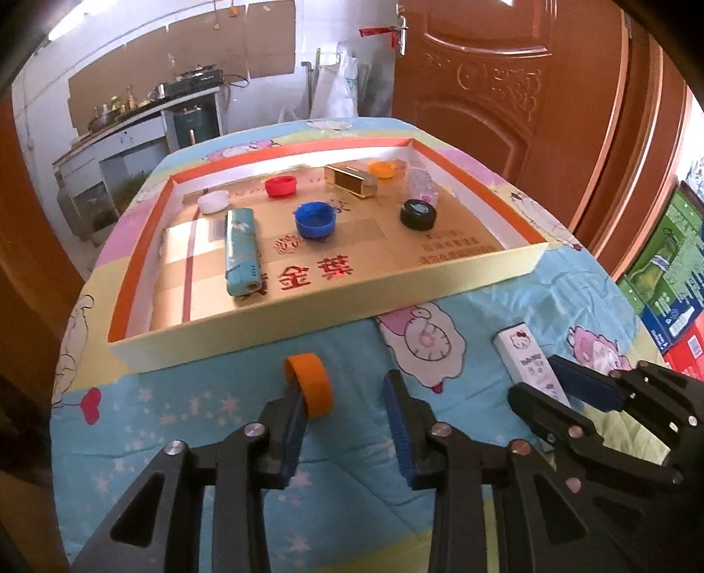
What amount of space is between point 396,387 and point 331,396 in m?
0.027

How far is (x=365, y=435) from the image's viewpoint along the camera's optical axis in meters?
0.109

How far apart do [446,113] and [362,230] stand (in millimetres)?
753

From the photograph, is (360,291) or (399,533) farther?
(360,291)

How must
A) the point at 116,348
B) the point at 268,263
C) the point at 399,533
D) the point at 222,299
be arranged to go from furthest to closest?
the point at 268,263
the point at 222,299
the point at 116,348
the point at 399,533

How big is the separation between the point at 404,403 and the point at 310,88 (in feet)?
6.996

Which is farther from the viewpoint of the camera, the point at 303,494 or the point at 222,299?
the point at 222,299

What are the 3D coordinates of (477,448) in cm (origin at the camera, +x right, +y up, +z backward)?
(3.8, -4.8, -6.4)

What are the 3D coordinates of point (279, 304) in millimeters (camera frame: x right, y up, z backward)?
(-33, -8, -120)

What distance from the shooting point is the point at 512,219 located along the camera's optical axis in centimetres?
19.9

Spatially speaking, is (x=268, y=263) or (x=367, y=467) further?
(x=268, y=263)

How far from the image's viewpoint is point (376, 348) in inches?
5.55

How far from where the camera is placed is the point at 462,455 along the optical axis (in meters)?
0.062

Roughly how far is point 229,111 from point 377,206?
6.223ft

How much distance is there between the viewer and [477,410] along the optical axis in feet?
0.383

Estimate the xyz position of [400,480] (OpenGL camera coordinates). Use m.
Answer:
(0.022, -0.084, -0.095)

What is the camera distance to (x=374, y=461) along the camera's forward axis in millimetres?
101

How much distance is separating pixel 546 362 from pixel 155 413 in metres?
0.221

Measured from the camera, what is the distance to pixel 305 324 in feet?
0.454

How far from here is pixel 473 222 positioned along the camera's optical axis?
0.230 m

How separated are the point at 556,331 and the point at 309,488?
183mm

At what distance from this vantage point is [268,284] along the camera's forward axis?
169 mm

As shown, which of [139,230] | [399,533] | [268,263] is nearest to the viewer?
[399,533]
